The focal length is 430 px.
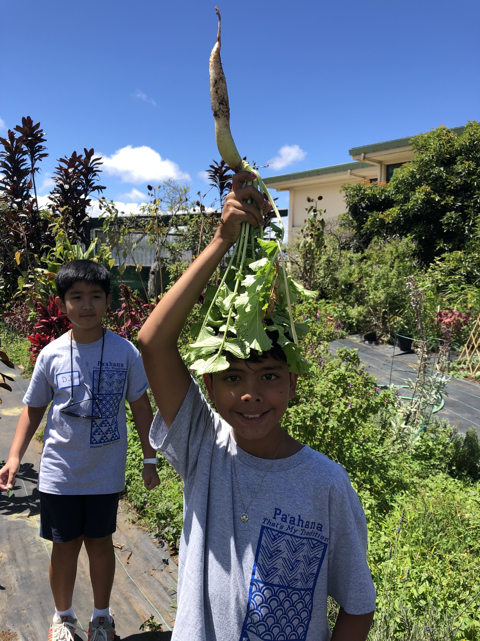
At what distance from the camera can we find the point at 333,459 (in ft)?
9.89

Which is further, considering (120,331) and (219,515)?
(120,331)

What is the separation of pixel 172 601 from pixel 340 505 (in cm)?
193

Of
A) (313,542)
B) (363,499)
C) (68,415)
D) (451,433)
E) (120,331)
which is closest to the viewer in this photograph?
(313,542)

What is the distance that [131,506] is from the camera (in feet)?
11.4

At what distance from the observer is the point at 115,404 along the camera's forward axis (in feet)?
7.11

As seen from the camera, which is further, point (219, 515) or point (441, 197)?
point (441, 197)

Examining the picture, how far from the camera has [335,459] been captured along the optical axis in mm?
3080

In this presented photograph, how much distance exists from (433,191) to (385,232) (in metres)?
1.84

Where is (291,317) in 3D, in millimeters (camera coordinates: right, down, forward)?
(141, -8, 1168)

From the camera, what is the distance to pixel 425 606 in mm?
2012

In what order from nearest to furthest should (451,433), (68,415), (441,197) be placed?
(68,415) < (451,433) < (441,197)

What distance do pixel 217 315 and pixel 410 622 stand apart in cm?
168

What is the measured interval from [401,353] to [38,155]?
7.64 m

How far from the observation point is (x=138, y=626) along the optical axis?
7.70 feet

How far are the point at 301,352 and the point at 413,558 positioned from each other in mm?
1924

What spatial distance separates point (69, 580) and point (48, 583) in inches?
30.0

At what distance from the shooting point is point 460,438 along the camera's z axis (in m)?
4.24

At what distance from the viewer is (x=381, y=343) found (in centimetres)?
1015

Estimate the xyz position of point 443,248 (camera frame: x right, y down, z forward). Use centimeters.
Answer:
(559, -198, 1172)

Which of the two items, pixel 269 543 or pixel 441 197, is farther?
pixel 441 197

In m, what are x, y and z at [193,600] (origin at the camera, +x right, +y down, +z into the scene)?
(-0.12, 0.74, 1.13)

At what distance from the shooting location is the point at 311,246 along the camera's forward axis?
6141 mm
